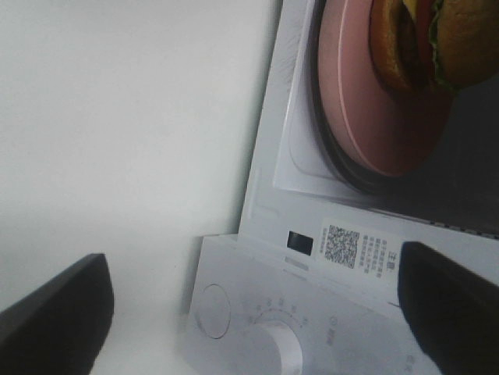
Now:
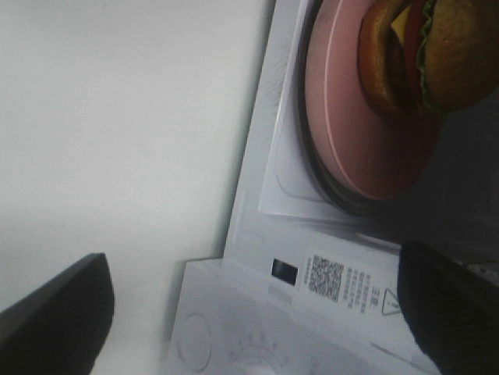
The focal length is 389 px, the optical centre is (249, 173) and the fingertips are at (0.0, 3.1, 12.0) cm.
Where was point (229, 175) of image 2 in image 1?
[242, 152]
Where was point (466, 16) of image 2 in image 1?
out of view
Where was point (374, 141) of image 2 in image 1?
[385, 121]
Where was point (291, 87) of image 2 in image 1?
[303, 65]
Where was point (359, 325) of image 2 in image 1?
[375, 287]
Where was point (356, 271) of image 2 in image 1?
[372, 238]
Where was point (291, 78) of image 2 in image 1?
[304, 56]
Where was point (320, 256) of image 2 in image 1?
[335, 226]
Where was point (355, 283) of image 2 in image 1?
[371, 249]
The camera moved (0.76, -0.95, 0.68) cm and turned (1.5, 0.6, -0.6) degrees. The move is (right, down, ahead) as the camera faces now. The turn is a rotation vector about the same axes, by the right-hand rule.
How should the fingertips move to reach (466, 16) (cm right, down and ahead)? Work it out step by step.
Match in image 1: out of view, so can't triangulate
Depth ≈ 25.2 cm
Right of the camera ≈ 13.9 cm
Down from the camera ≈ -10.0 cm
Offset = (right, down, depth) - fingertips = (13.9, -10.0, 25.2) - (0.0, 3.1, 12.0) = (13.9, -13.1, 13.2) cm
Between the fingers? no
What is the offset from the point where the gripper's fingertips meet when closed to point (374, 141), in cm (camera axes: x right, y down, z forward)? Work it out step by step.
Match in image 1: (385, 121)
Lens distortion: small
With the camera's turn undone = (385, 121) rotated by (-1.5, -0.6, 0.6) degrees = (381, 133)
Shift in y = 133 - 141 = -8 px, too small to triangulate
Depth ≈ 34.3 cm
Right of the camera ≈ 10.9 cm
Down from the camera ≈ -2.7 cm
Offset = (right, down, depth) - fingertips = (10.9, -2.7, 34.3) - (0.0, 3.1, 12.0) = (10.9, -5.8, 22.3) cm
Between the fingers? no
